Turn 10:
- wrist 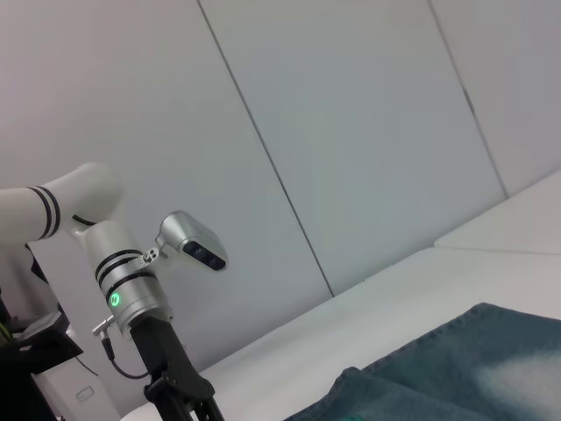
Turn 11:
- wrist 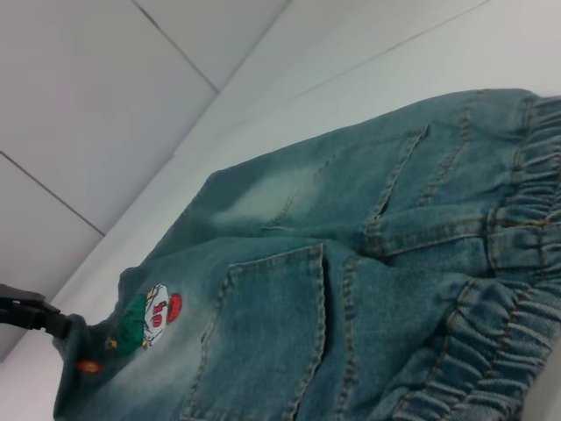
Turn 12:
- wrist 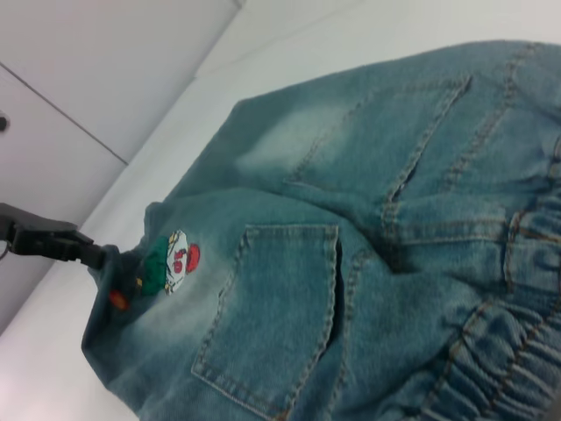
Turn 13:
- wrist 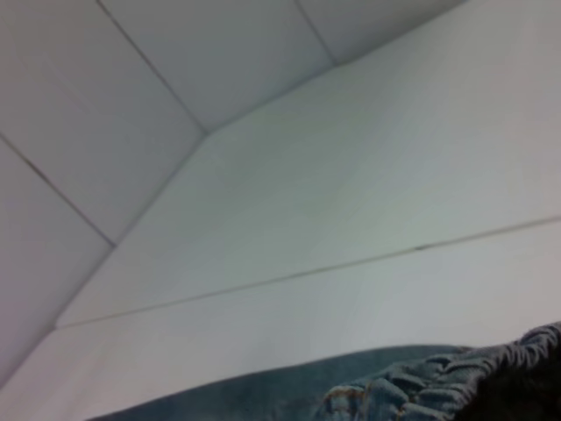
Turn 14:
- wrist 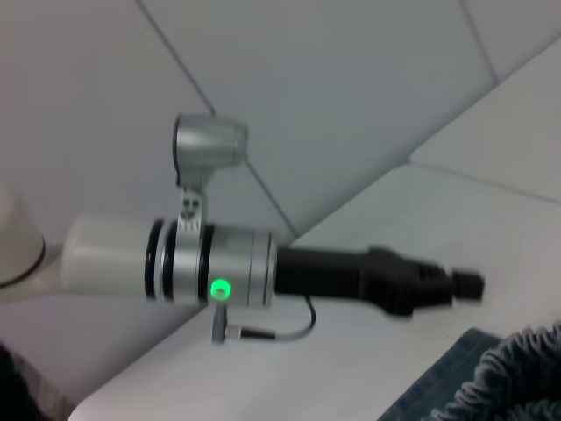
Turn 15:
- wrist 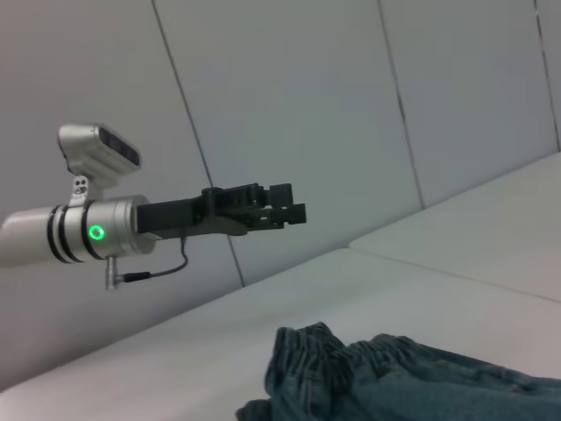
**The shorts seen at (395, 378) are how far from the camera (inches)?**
18.1 in.

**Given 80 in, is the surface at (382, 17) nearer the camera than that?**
Yes.

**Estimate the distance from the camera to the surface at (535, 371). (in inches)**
18.0 in.

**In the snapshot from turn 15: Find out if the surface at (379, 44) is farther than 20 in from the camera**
Yes.

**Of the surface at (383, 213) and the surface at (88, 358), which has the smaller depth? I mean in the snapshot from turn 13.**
The surface at (383, 213).

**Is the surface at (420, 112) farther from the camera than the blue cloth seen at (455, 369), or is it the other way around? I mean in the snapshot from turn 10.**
The surface at (420, 112).

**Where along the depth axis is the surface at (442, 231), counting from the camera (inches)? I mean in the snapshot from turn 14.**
23.1 in.

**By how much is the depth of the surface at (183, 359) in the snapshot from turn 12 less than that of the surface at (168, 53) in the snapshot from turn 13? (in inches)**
28.7 in.

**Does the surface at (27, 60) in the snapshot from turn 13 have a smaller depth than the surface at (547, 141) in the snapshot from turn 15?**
Yes.

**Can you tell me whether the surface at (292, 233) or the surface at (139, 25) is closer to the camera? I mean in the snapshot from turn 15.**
The surface at (139, 25).

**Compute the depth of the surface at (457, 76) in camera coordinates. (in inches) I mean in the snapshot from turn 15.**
39.6 in.

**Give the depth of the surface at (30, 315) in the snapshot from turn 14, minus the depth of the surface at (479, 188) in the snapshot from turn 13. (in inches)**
8.9 in.

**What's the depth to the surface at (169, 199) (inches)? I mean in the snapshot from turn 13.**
41.0 in.

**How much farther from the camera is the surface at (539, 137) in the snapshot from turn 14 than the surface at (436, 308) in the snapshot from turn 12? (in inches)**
16.3 in.

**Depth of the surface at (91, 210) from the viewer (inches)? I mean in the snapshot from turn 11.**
36.6 in.

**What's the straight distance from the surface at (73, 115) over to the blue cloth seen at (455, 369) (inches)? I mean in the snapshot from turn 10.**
24.8 in.

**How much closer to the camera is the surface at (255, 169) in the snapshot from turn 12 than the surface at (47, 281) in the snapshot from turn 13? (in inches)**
15.4 in.

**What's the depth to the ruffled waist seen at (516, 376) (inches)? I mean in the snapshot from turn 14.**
15.3 in.

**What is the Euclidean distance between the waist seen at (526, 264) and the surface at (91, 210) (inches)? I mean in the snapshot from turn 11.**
32.7 in.

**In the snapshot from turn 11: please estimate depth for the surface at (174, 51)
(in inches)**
41.8 in.

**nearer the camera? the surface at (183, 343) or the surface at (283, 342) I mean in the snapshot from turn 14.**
The surface at (283, 342).

